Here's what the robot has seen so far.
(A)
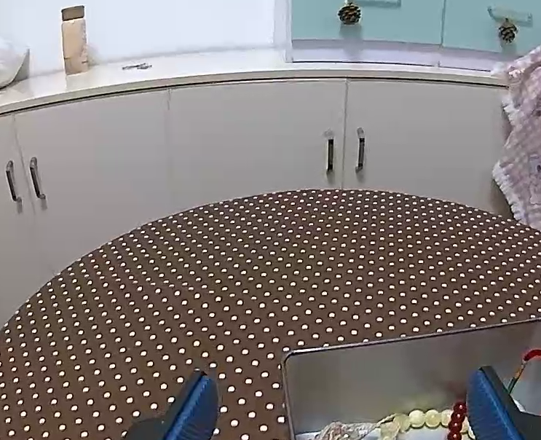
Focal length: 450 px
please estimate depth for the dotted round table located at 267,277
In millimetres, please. 354 millimetres
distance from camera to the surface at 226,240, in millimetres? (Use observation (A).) 408 millimetres
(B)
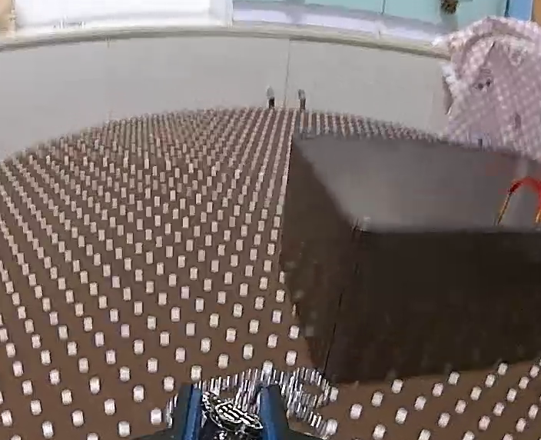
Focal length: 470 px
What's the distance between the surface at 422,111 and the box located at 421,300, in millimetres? 1033 millimetres
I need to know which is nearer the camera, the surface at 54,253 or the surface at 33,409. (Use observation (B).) the surface at 33,409
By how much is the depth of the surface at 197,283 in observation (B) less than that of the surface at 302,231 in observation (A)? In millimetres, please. 198 millimetres
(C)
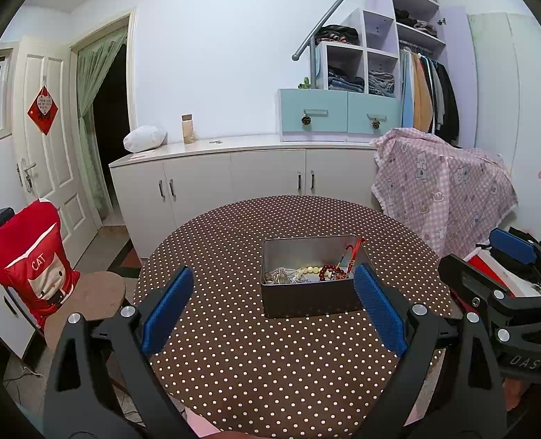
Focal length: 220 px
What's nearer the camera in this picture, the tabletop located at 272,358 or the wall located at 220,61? the tabletop
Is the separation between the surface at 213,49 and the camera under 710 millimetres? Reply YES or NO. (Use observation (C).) NO
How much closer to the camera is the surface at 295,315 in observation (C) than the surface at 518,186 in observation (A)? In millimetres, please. 730 millimetres
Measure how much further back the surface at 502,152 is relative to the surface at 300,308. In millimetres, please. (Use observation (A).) 682 millimetres
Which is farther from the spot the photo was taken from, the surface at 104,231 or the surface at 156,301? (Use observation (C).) the surface at 104,231
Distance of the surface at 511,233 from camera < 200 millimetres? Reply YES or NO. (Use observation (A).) NO
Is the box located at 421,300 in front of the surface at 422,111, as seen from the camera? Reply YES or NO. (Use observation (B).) YES
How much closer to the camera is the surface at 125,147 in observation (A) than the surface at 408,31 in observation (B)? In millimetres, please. 153 millimetres
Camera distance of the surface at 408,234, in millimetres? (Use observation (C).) 401 millimetres
